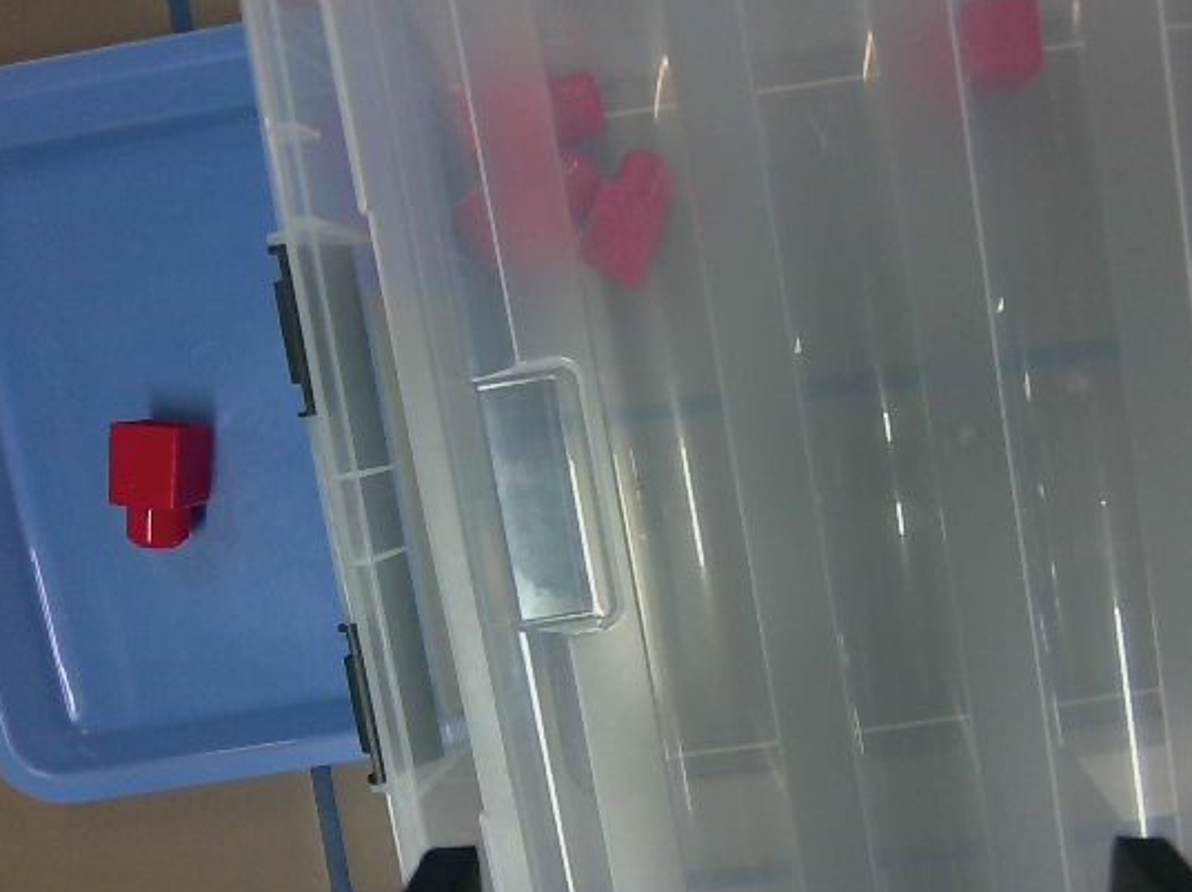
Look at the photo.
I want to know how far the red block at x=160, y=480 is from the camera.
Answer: The depth is 46.2 centimetres.
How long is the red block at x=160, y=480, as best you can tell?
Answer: Maybe 5.9 centimetres.
